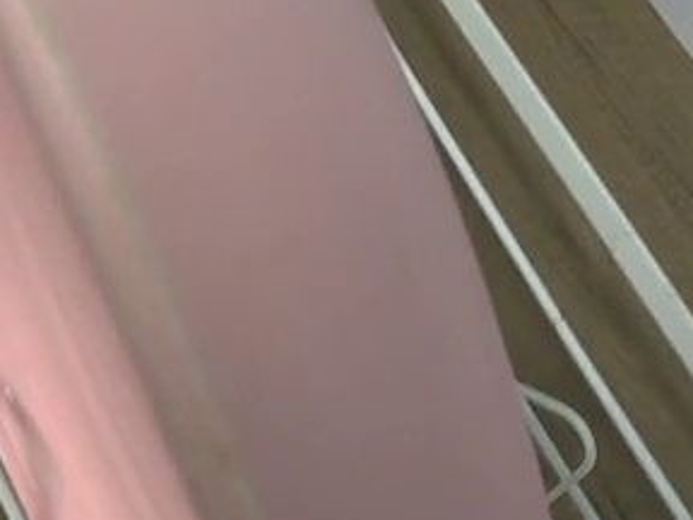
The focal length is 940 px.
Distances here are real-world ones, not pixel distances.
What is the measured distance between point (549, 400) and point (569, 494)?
0.038 meters

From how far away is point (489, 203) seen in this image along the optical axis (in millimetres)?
403

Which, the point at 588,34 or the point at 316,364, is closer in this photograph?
the point at 316,364

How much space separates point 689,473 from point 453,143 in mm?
174

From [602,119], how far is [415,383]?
0.438 meters

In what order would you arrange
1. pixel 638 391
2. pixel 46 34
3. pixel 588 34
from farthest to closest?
1. pixel 588 34
2. pixel 638 391
3. pixel 46 34

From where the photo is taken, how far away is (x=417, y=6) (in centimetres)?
46.1

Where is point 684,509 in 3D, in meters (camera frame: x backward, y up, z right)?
(-0.355, -0.100, 0.135)

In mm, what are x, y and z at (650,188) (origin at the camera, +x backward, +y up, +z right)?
(-458, 36, 153)

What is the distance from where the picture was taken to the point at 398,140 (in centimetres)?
6.6

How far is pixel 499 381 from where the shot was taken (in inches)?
2.67

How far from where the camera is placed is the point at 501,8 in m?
0.489

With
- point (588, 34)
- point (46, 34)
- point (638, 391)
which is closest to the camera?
point (46, 34)

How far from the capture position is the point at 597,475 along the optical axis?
0.349 m

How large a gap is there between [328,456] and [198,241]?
0.014 metres

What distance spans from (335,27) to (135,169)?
19 mm

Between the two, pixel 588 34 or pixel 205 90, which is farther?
pixel 588 34

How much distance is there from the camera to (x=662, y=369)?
393 mm

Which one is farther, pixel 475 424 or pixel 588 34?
pixel 588 34

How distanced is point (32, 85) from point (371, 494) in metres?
0.030

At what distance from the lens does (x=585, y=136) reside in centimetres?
46.0

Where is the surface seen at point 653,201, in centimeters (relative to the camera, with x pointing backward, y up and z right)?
(-45.4, 3.0, 15.3)

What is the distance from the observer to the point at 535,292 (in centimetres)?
38.6
